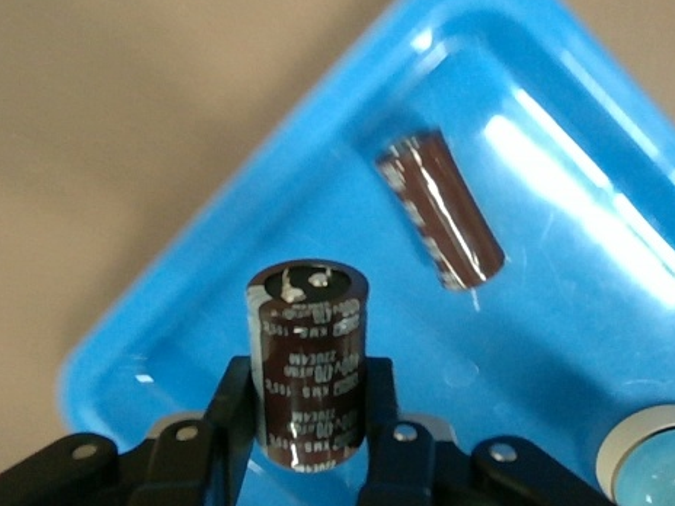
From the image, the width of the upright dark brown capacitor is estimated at 2.7 centimeters.
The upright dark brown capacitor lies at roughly 12.7 centimeters from the camera.
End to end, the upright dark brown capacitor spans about 5.2 centimeters.
